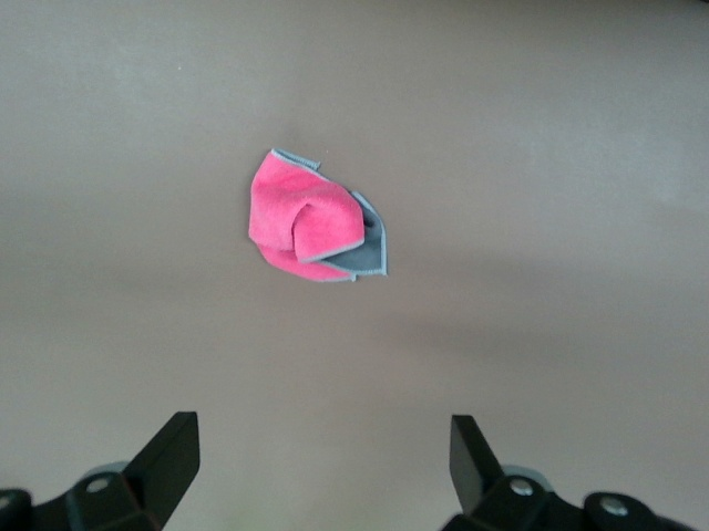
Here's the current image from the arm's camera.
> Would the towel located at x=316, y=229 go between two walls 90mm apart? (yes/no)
No.
